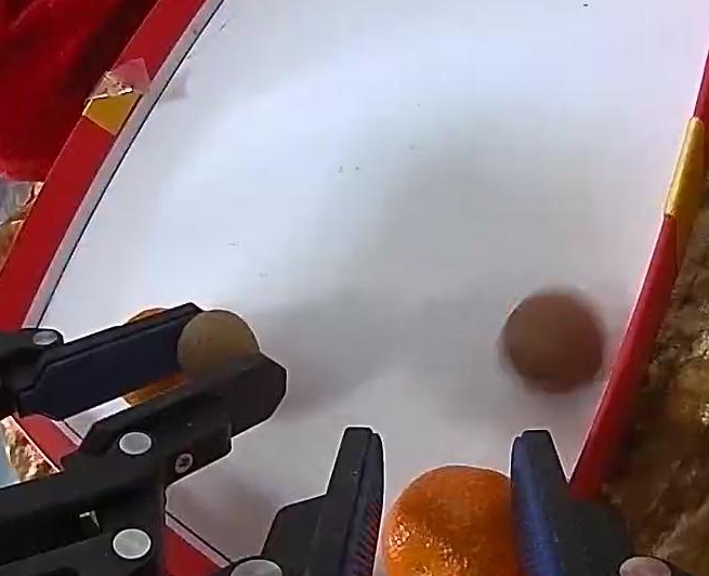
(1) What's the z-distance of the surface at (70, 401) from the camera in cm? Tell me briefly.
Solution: Roughly 15.9 cm.
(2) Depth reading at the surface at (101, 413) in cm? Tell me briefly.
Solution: The camera is 23.7 cm from the surface at (101, 413).
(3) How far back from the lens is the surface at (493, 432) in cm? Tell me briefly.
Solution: Depth: 15.5 cm.
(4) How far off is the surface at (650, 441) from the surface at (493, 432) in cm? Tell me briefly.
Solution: I get 3.8 cm.
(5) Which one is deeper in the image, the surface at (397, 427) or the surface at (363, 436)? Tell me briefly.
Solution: The farther one is the surface at (397, 427).
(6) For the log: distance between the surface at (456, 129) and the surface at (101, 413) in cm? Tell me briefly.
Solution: About 16.4 cm apart.
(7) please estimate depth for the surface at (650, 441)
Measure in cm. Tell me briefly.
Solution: Estimated at 13.4 cm.
